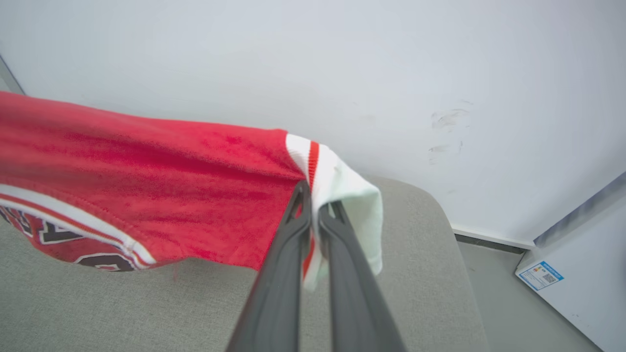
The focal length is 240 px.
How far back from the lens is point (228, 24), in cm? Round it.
54 cm
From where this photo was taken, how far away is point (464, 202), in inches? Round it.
31 in
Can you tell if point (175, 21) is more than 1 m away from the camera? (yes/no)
No
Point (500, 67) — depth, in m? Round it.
0.51 m
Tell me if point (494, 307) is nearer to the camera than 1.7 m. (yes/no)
Yes
